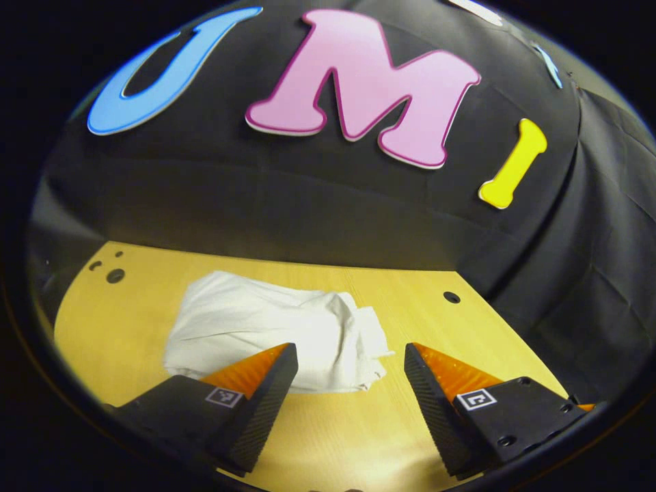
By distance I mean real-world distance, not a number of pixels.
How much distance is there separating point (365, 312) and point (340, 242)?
175mm

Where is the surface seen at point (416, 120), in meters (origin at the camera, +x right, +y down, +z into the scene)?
(0.135, -0.233, 0.278)

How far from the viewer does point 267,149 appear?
28.8 centimetres

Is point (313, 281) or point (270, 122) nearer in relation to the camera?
point (270, 122)

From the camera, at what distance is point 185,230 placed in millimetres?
378

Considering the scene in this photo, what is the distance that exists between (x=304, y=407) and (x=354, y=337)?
6.29 inches

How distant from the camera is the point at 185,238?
1.294 feet

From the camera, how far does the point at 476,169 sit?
1.183 ft

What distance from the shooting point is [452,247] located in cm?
53.2

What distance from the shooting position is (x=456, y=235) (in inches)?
19.61

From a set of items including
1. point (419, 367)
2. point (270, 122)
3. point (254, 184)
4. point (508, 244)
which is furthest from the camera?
point (508, 244)

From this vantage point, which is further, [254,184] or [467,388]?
[254,184]

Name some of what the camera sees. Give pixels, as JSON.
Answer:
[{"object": "wooden table", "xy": [342, 424]}]

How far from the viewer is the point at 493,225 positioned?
48.8 centimetres

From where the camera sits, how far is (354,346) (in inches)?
12.51

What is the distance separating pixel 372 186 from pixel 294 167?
5.54 inches

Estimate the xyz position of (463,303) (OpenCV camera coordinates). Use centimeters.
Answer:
(37.8, 18.7, 51.1)

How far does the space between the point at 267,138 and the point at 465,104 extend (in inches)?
13.62
